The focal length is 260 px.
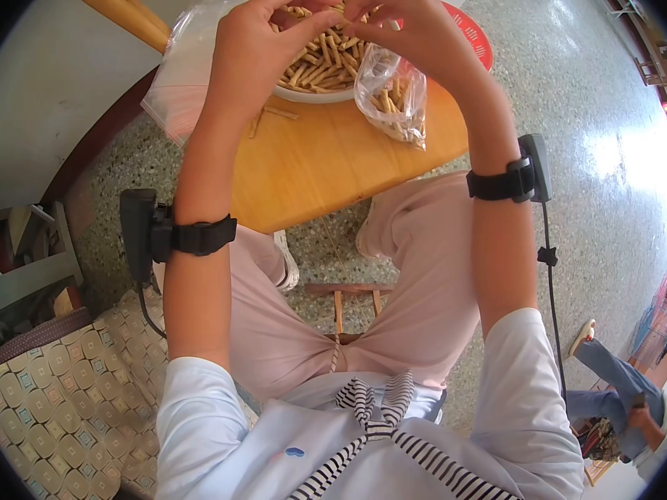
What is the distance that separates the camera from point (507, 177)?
17.2cm

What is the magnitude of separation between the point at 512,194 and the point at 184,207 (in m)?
0.26

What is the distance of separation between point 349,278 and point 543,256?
24.40 inches

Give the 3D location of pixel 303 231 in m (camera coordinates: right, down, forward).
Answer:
(-0.088, -0.055, 0.762)

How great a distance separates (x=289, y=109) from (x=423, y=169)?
20.0 cm

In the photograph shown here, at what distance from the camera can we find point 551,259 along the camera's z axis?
0.672 feet

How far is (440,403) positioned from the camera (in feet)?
1.25

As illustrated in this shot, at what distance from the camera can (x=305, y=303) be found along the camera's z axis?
81.5cm

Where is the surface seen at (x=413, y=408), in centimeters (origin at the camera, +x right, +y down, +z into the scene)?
(12.6, 25.1, 33.5)

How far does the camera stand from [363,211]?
0.75 metres

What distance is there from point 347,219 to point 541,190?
1.957ft

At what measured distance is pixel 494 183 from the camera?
0.601ft

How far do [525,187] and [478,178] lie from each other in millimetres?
46

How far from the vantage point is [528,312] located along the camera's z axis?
0.19 meters

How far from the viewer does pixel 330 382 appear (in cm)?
35.1

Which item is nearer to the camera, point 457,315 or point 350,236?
point 457,315

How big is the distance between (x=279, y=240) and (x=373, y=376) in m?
0.46

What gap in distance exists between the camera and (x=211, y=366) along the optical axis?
0.20 m

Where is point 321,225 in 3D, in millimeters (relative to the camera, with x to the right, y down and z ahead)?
(-34, -73, 761)
